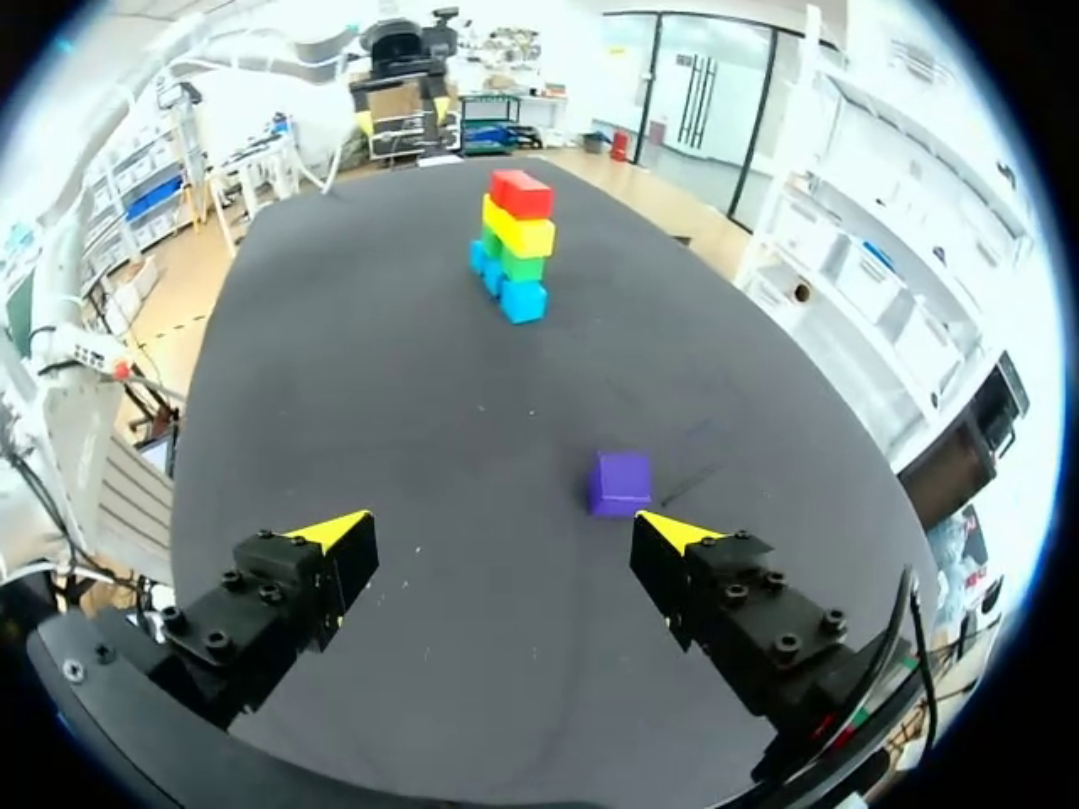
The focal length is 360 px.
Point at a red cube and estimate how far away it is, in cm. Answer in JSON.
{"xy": [518, 192], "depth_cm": 25.5}
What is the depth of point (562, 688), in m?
0.140
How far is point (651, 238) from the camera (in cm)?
47.1
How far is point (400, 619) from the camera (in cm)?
16.0
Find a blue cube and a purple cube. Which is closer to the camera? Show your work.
Blue cube: at (523, 295), depth ≈ 30.5 cm
Purple cube: at (619, 487), depth ≈ 18.9 cm
Compare the depths: 18.9 < 30.5
Closer to the camera: purple cube
